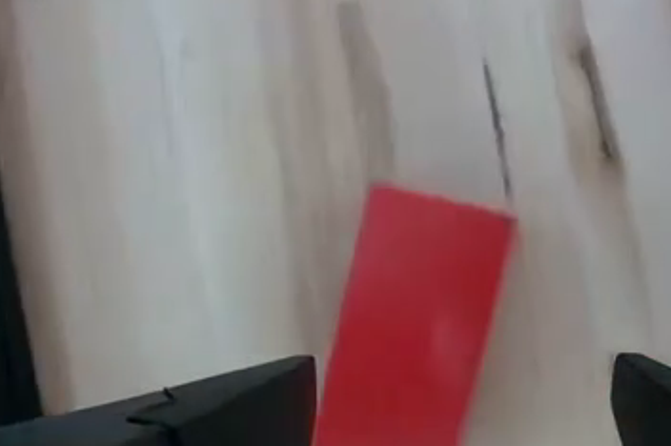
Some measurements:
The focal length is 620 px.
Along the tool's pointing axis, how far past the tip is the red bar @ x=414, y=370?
14 mm
